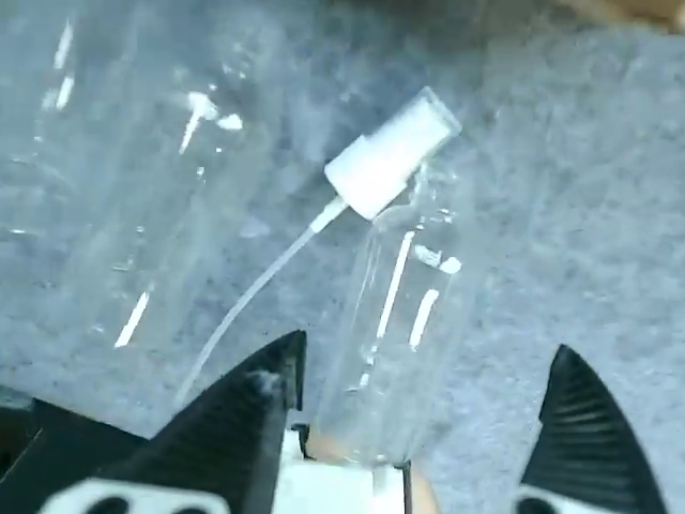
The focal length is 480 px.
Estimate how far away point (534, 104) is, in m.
0.15
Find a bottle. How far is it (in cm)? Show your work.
Pixel: (417, 277)
Endpoints: (349, 295), (461, 334)
Size in pixels = sqrt((461 - 349)^2 + (334 - 295)^2) = 119 px
Actual size: about 4.9 cm
Depth = focal length * actual size / size in pixels = 480 * 4.9 / 119 = 19.8 cm
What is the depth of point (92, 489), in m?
0.07
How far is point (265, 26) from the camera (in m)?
0.15
